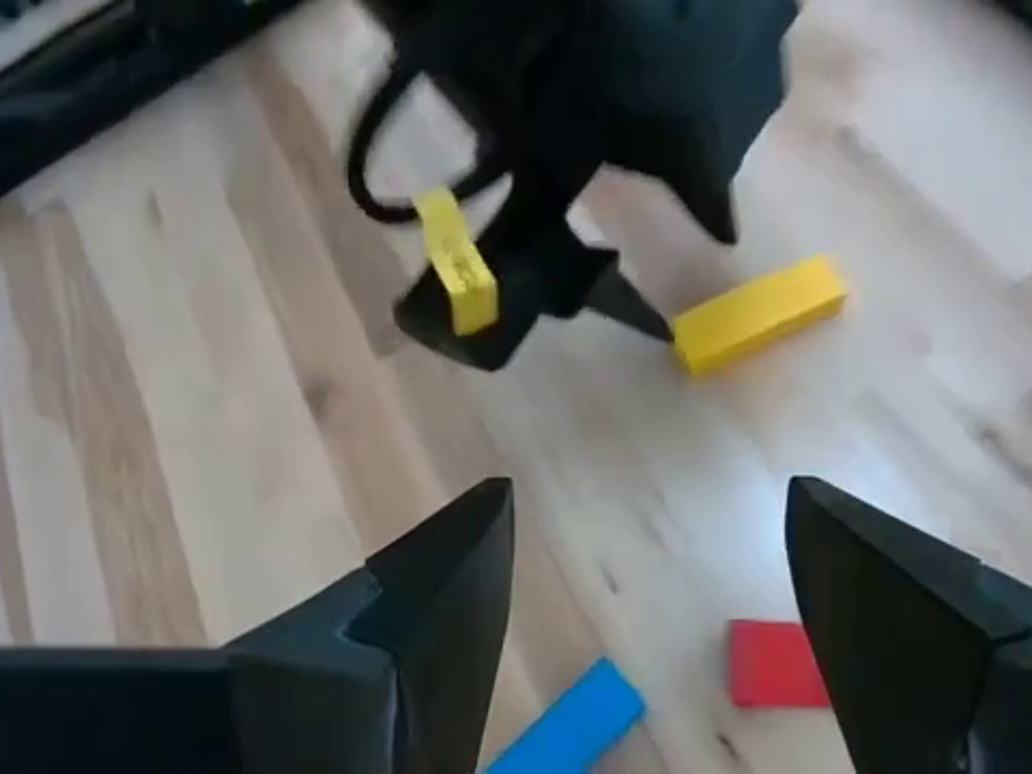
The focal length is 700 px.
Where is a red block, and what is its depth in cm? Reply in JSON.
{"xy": [777, 661], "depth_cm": 25.5}
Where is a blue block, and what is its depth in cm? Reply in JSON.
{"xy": [562, 721], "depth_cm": 26.6}
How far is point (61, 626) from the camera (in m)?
0.35
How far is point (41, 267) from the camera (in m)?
0.45
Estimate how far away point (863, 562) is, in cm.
8.0
